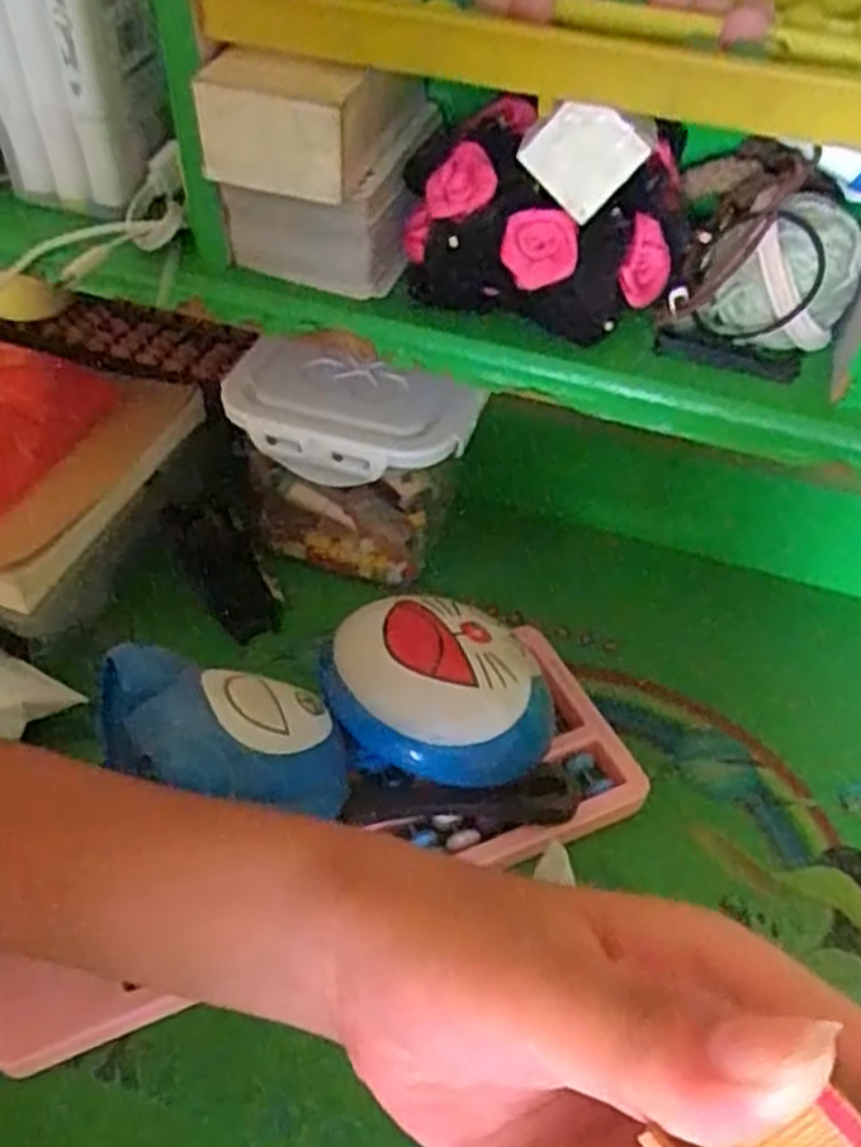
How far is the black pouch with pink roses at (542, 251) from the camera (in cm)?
30.4
